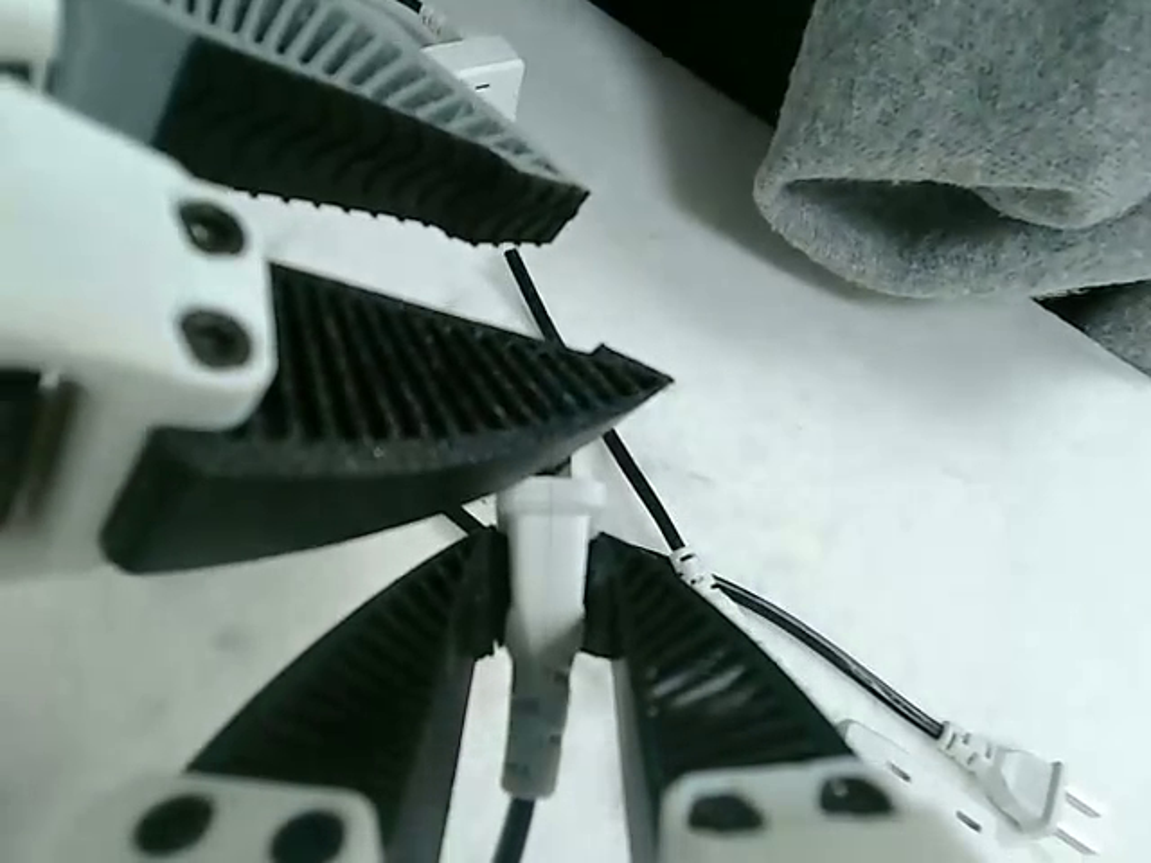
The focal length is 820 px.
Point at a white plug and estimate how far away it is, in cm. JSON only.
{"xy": [544, 592], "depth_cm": 12.3}
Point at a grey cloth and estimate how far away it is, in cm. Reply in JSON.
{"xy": [973, 162], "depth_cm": 27.5}
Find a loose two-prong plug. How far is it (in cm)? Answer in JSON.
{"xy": [999, 775], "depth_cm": 25.3}
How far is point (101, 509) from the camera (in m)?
0.070
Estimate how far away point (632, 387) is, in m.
0.112
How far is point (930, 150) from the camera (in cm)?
27.9
